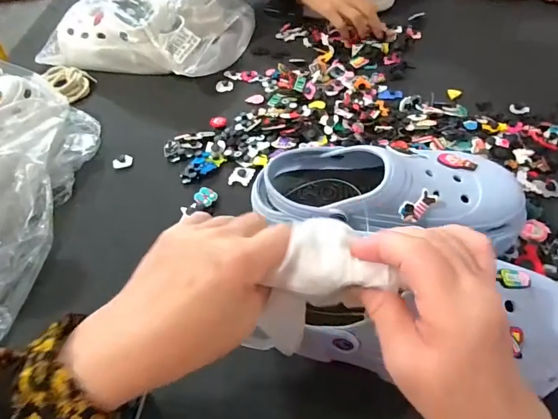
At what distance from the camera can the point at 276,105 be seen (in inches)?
23.49

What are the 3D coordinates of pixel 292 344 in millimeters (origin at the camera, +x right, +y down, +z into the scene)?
(11, 100, 306)

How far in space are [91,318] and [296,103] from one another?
1.474 ft

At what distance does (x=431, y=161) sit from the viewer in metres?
0.378

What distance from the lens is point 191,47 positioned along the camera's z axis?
630 mm

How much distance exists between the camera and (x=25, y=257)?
1.528 ft

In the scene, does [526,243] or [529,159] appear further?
[529,159]

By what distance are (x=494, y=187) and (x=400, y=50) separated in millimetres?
407

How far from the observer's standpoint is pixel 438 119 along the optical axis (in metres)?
0.551

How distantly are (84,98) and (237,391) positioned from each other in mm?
535

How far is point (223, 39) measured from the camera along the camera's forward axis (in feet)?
2.315

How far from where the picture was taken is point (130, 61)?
26.46 inches

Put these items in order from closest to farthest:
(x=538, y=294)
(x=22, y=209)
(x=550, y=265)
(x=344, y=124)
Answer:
(x=538, y=294) < (x=550, y=265) < (x=22, y=209) < (x=344, y=124)

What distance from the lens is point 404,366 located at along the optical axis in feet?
0.686

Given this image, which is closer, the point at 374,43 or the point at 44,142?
the point at 44,142

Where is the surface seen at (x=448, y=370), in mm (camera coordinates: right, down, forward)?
(83, 77, 196)

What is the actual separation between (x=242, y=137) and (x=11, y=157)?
29.3 centimetres

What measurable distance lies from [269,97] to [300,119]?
0.079 metres

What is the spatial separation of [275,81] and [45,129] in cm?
34.7

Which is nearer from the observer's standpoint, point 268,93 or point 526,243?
point 526,243

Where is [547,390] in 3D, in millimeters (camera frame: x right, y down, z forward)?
(198, 131, 298)

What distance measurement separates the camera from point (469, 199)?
0.353 metres

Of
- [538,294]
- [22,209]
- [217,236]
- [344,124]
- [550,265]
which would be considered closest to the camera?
[217,236]
